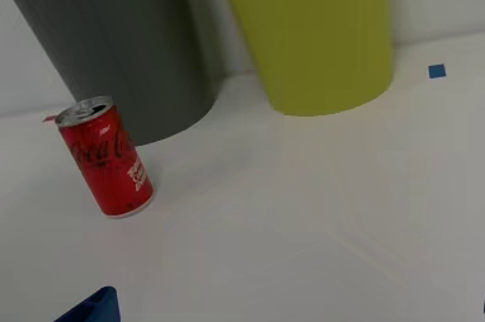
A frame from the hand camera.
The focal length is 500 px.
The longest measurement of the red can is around 11 centimetres.
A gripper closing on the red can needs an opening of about 5 centimetres.
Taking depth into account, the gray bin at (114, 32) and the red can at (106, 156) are 16 centimetres apart.
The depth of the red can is 44 centimetres.
